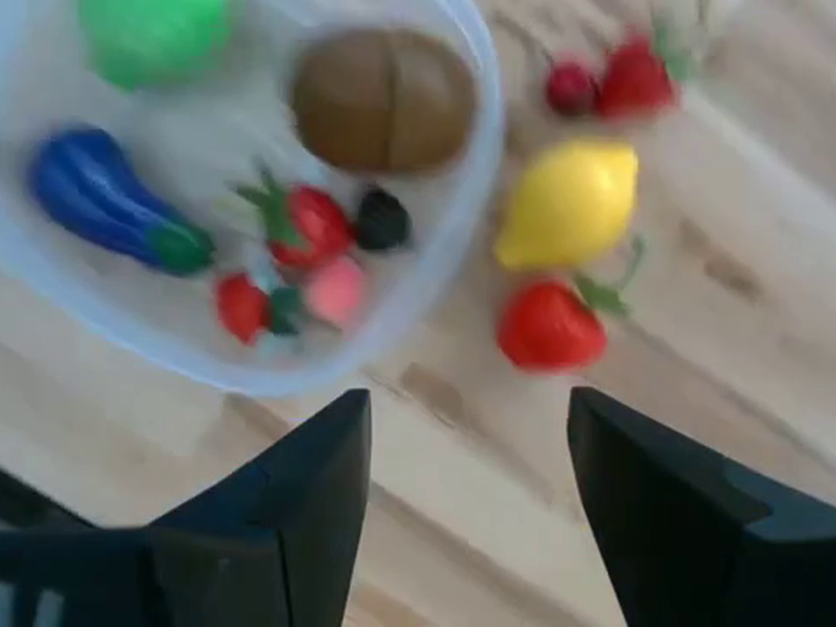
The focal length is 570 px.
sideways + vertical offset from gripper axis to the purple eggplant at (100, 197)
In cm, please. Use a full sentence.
The alignment correction needed for the purple eggplant at (100, 197) in the gripper's frame is 13.0 cm left and 2.4 cm up.
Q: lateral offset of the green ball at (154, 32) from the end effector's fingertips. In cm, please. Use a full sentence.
The side-to-side move that centers the gripper on the green ball at (154, 32) is 9.9 cm left.
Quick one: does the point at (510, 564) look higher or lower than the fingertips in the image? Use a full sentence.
The point at (510, 564) is lower in the image.
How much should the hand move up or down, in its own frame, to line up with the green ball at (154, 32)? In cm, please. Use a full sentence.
In gripper coordinates, the vertical correction needed to align with the green ball at (154, 32) is 7.8 cm up.
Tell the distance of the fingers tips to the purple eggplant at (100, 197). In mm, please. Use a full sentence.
The distance separating the purple eggplant at (100, 197) from the fingertips is 174 mm.
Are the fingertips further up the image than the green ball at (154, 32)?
No.
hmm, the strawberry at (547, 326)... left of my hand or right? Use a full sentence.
Relative to my fingers, the strawberry at (547, 326) is on my right.
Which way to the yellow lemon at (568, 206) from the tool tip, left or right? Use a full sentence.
In this image, the yellow lemon at (568, 206) sits on the gripper's right.
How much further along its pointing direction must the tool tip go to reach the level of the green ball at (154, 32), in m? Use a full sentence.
The forward distance from the fingertips along the tool axis to the green ball at (154, 32) is 0.110 m.
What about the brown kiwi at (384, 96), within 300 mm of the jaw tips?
Yes.
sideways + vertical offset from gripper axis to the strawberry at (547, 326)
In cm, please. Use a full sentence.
In the gripper frame, pointing the fingers straight at the strawberry at (547, 326) calls for a shift of 3.7 cm right and 2.4 cm down.
